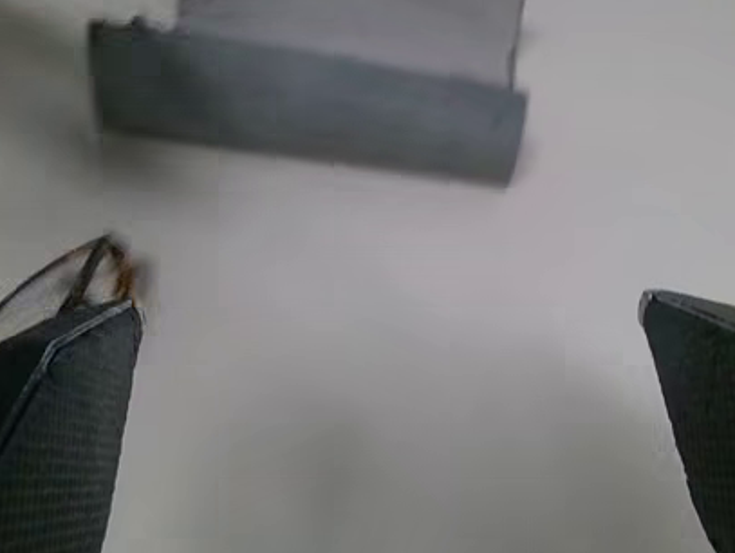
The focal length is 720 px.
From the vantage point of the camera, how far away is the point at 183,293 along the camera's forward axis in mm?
205

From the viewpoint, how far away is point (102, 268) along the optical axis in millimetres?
206

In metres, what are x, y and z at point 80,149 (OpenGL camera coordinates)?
(-0.106, 0.047, -0.257)

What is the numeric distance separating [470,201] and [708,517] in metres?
0.167

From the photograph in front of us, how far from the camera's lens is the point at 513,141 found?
24.2 centimetres

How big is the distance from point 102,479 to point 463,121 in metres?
0.188

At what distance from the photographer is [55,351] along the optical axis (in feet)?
0.237

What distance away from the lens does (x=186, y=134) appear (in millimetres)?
261

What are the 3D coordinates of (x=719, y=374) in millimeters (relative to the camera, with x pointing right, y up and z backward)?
(41, -11, -84)

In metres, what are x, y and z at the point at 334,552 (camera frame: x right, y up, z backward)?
(-0.007, -0.058, -0.149)

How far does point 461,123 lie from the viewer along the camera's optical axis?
242 millimetres

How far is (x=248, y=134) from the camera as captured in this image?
0.847ft

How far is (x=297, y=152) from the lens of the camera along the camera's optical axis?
0.259m

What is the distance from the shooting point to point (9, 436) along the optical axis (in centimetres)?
6.1

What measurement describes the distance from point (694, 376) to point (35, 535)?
77mm
